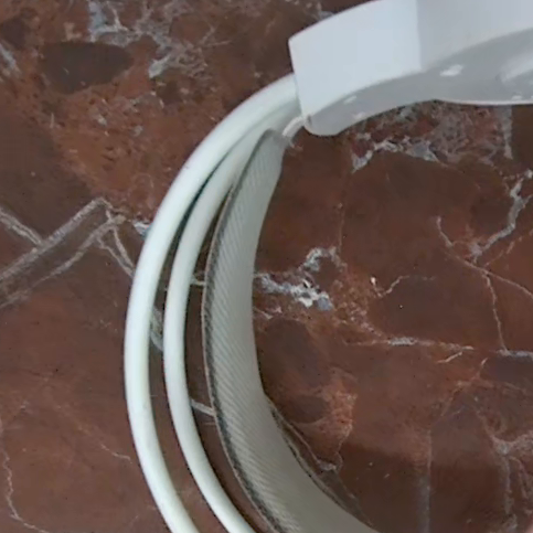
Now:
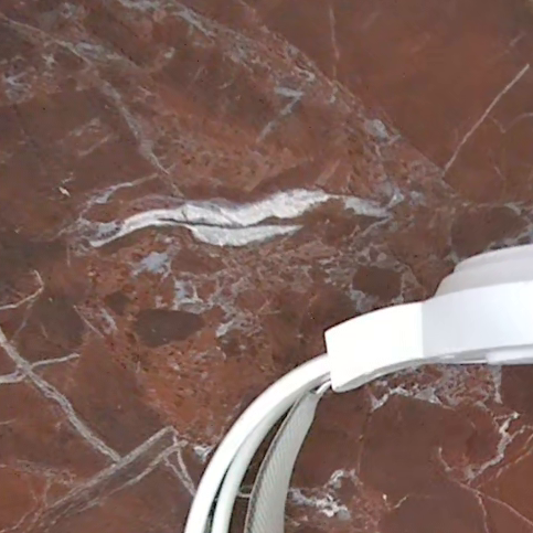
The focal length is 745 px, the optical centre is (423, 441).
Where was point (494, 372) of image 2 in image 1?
[503, 118]
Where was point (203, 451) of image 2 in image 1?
[143, 226]
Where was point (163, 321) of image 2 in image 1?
[79, 58]
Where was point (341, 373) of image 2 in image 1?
[311, 100]
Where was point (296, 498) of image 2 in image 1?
[265, 284]
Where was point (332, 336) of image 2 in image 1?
[298, 45]
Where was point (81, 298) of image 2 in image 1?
out of view
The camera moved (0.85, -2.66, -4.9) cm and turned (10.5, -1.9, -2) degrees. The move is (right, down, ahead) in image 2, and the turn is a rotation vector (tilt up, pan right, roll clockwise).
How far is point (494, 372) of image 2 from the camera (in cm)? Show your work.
Match in image 1: (503, 118)
Lens distortion: small, but non-square pixels can throw off triangulation
Estimated depth ≈ 31.9 cm
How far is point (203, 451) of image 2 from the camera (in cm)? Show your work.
Match in image 1: (143, 226)
Lens distortion: small, but non-square pixels can throw off triangulation
Estimated depth ≈ 31.0 cm
